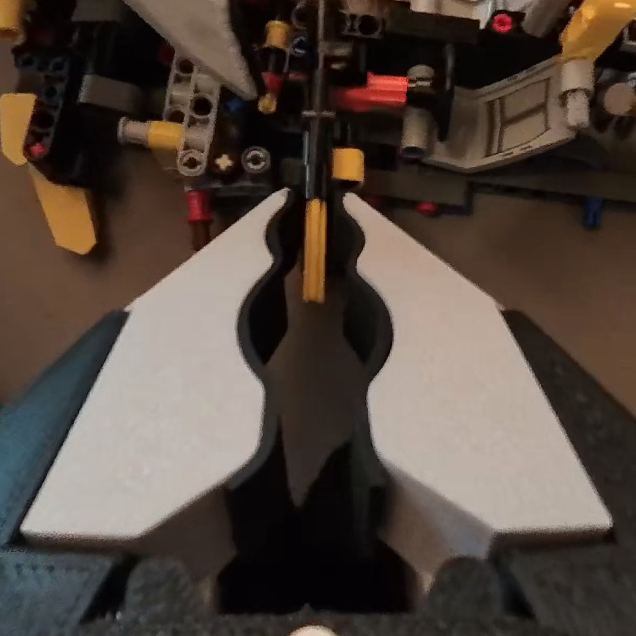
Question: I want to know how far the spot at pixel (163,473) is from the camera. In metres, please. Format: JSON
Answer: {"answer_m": 0.072}

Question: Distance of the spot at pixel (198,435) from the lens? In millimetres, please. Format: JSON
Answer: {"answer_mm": 77}

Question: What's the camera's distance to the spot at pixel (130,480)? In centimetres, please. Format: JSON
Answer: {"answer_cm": 7.2}

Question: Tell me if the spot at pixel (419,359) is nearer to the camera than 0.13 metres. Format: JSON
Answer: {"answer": true}

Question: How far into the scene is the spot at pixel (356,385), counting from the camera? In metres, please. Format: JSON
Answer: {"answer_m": 0.164}

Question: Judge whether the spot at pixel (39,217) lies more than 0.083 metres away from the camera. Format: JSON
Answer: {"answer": true}

